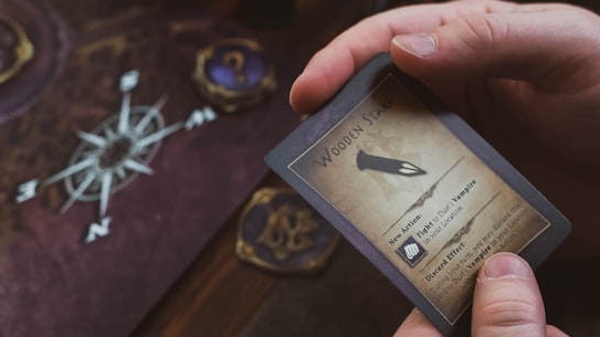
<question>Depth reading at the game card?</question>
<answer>280 millimetres.</answer>
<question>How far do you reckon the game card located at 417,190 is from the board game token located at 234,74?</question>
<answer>95 millimetres.</answer>
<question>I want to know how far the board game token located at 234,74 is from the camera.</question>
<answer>342 millimetres.</answer>
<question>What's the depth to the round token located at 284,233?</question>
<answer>325 millimetres.</answer>
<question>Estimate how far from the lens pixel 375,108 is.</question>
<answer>285 millimetres.</answer>
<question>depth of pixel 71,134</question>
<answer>332 millimetres.</answer>
